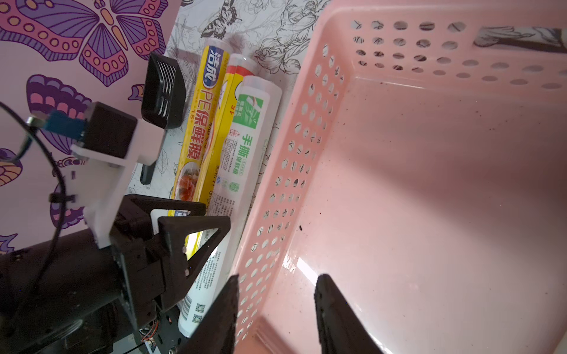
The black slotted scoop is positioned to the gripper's left.
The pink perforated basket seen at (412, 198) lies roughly 6 inches from the fingertips.
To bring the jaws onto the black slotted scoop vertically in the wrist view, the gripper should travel 2 inches up.
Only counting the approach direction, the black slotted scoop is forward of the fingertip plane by 13 inches.
